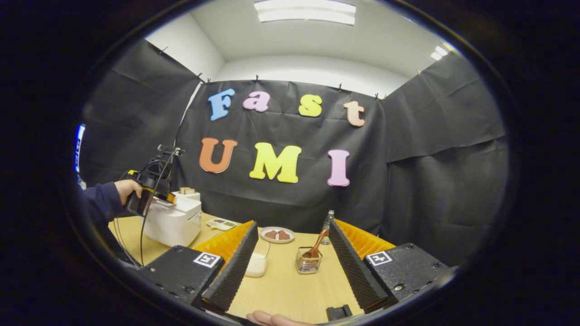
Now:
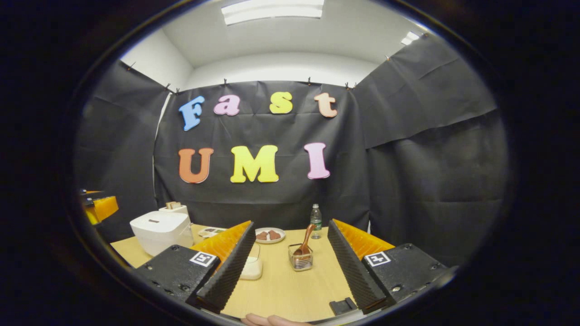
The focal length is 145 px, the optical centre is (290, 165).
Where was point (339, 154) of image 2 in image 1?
[361, 164]
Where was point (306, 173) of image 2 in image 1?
[326, 179]
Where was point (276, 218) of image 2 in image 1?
[289, 218]
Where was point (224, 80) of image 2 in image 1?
[256, 77]
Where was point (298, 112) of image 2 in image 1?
[327, 117]
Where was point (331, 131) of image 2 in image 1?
[356, 140]
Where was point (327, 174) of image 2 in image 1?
[347, 182]
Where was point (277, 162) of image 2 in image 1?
[299, 164]
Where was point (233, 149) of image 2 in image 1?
[257, 145]
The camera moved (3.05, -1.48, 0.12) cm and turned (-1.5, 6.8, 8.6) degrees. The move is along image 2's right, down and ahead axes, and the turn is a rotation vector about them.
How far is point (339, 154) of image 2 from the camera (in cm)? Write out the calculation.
In image 1: (361, 164)
Lens distortion: too large to triangulate
Depth: about 107.3 cm
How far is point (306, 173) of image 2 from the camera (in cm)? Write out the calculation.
In image 1: (326, 179)
Lens distortion: small
Corrected for the turn = (326, 179) rotated by (1.5, -6.8, -8.6) degrees = (310, 171)
Parallax in x = 310 - 306 = 4 px, too small to triangulate
Depth: about 101.1 cm
